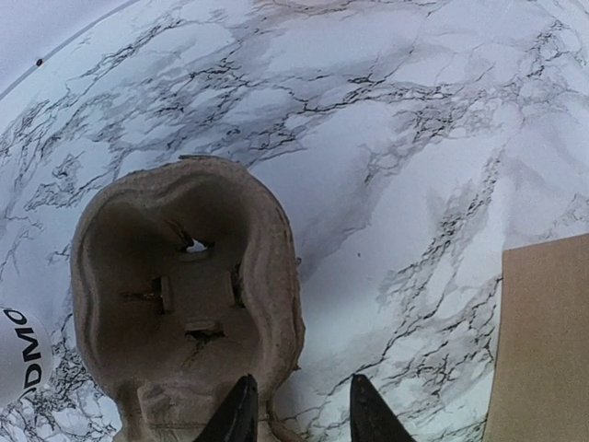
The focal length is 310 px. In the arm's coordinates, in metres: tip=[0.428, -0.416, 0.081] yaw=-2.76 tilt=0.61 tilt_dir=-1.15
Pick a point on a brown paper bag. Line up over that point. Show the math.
Brown paper bag: at (540, 386)
Spot straight below the gripper: (308, 347)
Gap right in the image ≈ 0.120 m
Gap up in the image ≈ -0.026 m
Image right, in the arm's axes = (cos(yaw), sin(yaw)) = (cos(-2.76), sin(-2.76)) = (-0.928, -0.372)
Image up, in the arm's axes = (-sin(yaw), cos(yaw)) = (0.372, -0.928)
Move = gap right * image right + gap up * image up = 0.120 * (-0.928, -0.372) + (-0.026) * (0.372, -0.928) = (-0.121, -0.021) m
Goal = tip + move = (0.428, -0.416) + (-0.121, -0.021) = (0.307, -0.437) m
Distance to move = sqrt((-0.121)^2 + (-0.021)^2) = 0.123 m
Lined up already (within 0.02 m)? 0.123 >= 0.02, so no
